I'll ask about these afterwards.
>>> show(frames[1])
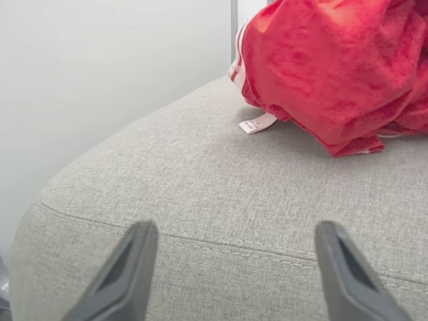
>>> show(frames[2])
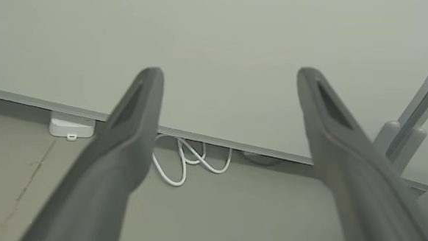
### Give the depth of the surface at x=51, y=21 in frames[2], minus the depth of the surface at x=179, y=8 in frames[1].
-43.9cm

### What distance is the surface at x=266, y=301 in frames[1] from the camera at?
24.0cm

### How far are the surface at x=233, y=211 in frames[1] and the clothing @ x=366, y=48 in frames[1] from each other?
13.5cm

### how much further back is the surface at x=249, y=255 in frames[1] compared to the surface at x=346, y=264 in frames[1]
17.0cm

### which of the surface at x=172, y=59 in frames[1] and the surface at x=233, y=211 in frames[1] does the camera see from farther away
the surface at x=172, y=59 in frames[1]

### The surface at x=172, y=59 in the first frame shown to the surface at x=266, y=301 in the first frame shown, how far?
94.6cm

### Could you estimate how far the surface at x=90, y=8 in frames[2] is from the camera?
66.2cm

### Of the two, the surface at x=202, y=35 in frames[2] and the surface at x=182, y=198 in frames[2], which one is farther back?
the surface at x=182, y=198 in frames[2]

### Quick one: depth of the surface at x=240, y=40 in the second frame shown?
70.9cm

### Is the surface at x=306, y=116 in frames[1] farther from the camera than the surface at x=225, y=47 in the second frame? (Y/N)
N

